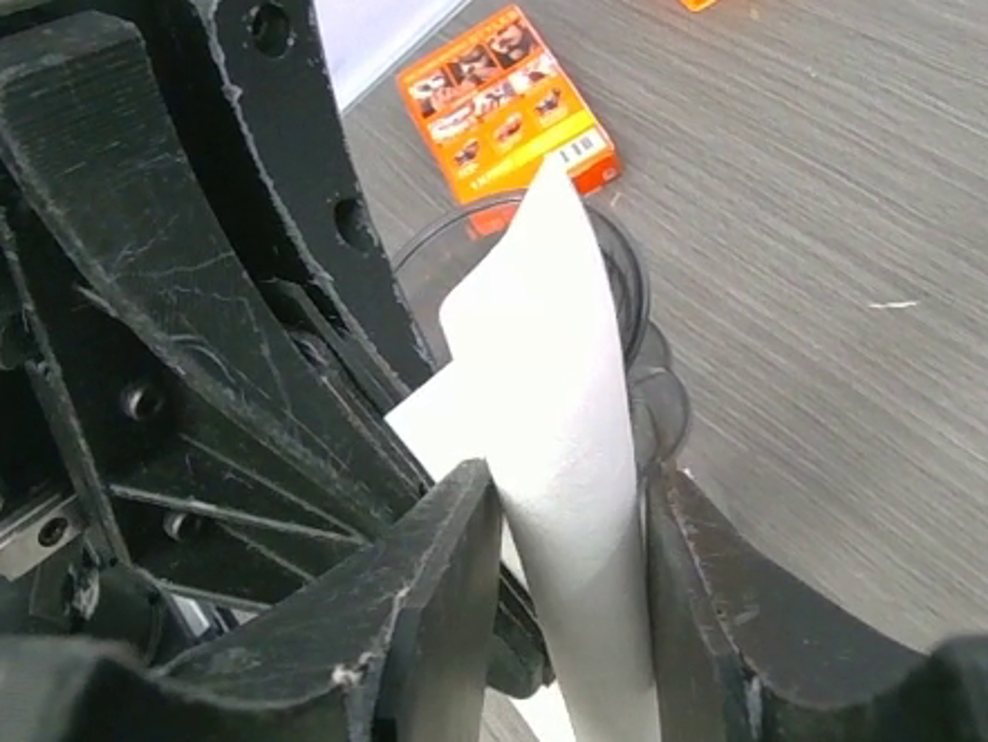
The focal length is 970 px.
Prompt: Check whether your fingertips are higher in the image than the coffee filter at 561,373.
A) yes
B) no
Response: B

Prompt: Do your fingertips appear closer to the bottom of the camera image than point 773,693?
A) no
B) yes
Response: A

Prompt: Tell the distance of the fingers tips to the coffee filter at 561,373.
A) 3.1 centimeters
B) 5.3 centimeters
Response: A

